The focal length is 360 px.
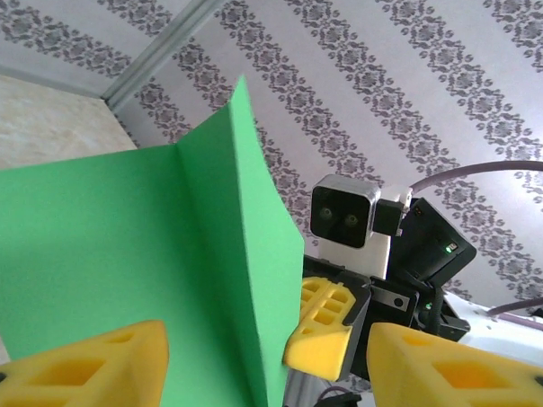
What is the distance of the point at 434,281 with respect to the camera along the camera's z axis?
31.3 centimetres

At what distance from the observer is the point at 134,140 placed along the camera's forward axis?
2.837 ft

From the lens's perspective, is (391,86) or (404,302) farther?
(391,86)

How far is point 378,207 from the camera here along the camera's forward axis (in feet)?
0.765

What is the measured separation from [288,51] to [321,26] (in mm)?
84

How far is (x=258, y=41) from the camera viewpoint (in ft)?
2.545

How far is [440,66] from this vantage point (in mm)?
700

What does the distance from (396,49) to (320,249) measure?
60.1 centimetres

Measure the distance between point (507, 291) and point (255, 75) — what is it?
696 millimetres

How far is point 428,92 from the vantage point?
70.9 centimetres

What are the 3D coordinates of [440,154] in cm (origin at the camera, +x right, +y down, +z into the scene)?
(33.8, -9.7, 71.4)

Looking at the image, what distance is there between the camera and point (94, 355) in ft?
0.234

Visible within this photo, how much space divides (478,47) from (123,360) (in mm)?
817

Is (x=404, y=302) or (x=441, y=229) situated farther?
(x=441, y=229)

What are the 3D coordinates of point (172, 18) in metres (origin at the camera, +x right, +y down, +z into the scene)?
(-0.218, -0.406, 0.774)

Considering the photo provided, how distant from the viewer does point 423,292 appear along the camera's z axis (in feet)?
1.018
